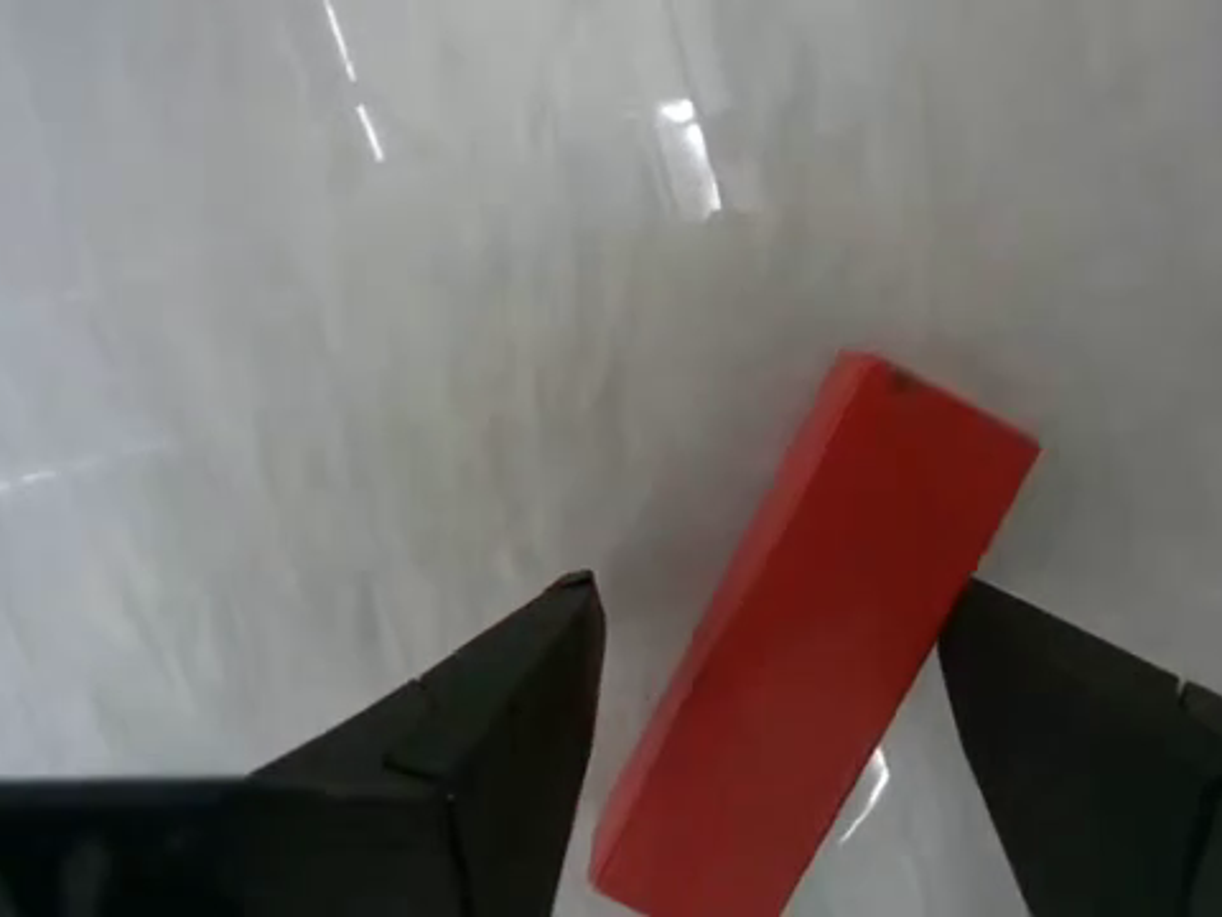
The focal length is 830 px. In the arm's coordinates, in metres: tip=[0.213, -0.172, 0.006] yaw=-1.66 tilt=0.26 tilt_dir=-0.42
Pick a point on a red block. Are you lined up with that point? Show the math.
Red block: at (833, 635)
Going straight down, the gripper lands at: (775, 609)
Gap right in the image: about 0.005 m
Gap up in the image: about -0.001 m
Image right, in the arm's axes = (cos(yaw), sin(yaw)) = (cos(-1.66), sin(-1.66)) = (-0.089, -0.996)
Image up, in the arm's axes = (-sin(yaw), cos(yaw)) = (0.996, -0.089)
Move = gap right * image right + gap up * image up = 0.005 * (-0.089, -0.996) + (-0.001) * (0.996, -0.089) = (-0.001, -0.005) m
Goal = tip + move = (0.213, -0.172) + (-0.001, -0.005) = (0.212, -0.177) m
Distance to move = sqrt((-0.001)^2 + (-0.005)^2) = 0.005 m
Lined up (within 0.02 m)? 0.005 < 0.02, so yes
